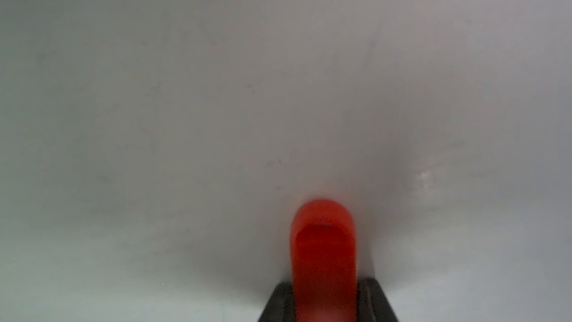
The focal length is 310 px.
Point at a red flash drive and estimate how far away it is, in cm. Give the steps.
Location: (322, 228)
Endpoints: (294, 294), (356, 293)
Span in the image = sqrt((356 - 294)^2 + (294 - 293)^2) = 62 px
Real span ≈ 1.6 cm
Distance from the camera = focal length * real span / span in the image = 310 * 1.6 / 62 = 8.0 cm
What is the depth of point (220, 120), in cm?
7.1
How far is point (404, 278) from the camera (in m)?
0.089
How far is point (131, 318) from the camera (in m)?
0.094
